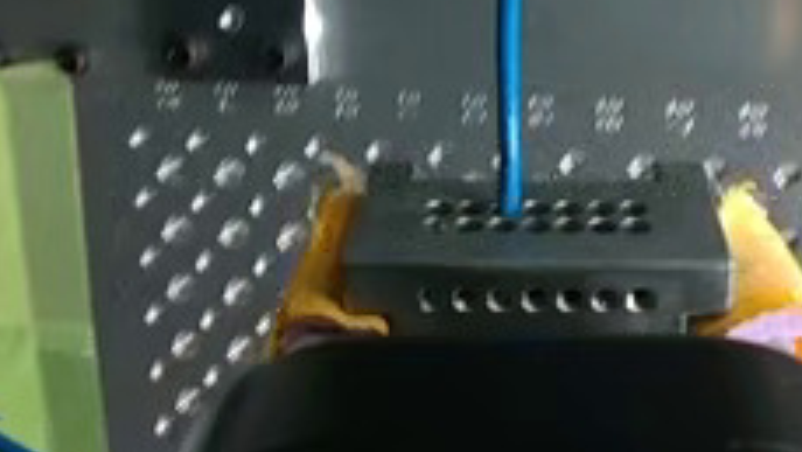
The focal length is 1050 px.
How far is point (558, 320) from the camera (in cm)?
10.8
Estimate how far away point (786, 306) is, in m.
0.111
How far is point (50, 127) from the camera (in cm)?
34.1
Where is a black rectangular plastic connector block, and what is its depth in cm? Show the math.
Position in the image: (604, 264)
Edges: (344, 250), (726, 250)
Size in pixels = 726 - 344 = 382 px
Actual size: about 4.0 cm
Depth = focal length * actual size / size in pixels = 1050 * 4.0 / 382 = 11.0 cm
